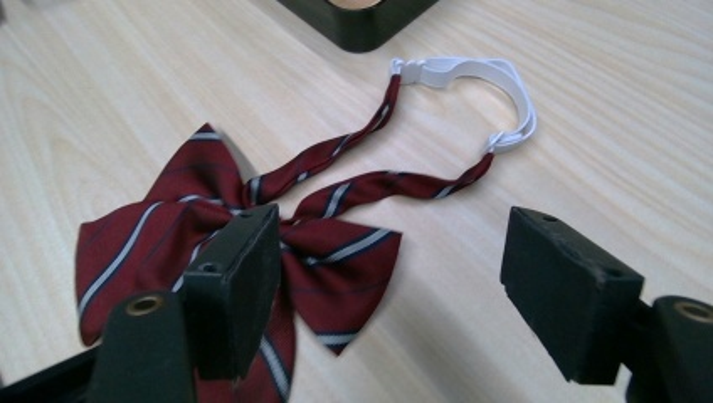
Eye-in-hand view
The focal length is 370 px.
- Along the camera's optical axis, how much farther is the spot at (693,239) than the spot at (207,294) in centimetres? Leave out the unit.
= 9.8
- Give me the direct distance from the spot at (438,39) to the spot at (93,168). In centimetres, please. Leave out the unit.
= 21.0
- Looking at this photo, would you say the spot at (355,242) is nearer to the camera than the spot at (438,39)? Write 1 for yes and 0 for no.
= 1
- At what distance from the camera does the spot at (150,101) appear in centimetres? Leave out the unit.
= 21.5
